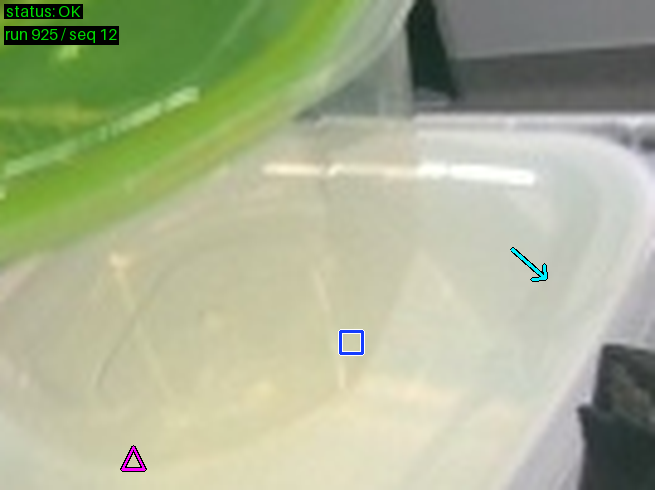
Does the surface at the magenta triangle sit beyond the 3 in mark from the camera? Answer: yes
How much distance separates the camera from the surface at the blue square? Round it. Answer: Depth: 7 in.
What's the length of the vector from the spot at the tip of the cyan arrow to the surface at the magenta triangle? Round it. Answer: Approximately 3 in.
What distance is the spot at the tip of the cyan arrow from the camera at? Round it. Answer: Somewhere near 7 in.
